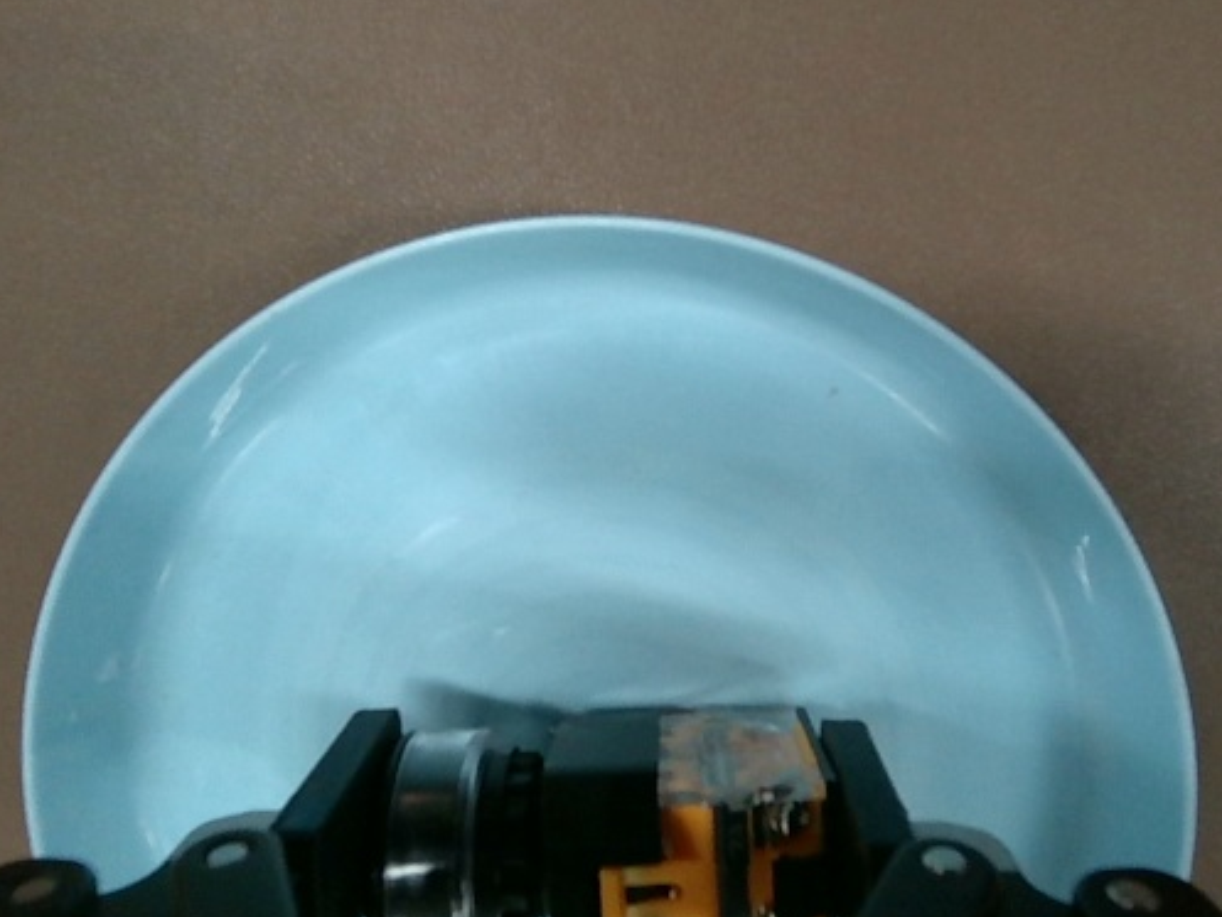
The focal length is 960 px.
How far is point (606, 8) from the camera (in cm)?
15.2
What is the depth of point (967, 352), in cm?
13.9
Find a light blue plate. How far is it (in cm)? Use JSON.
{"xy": [559, 460], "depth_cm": 15.7}
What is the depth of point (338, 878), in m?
0.126
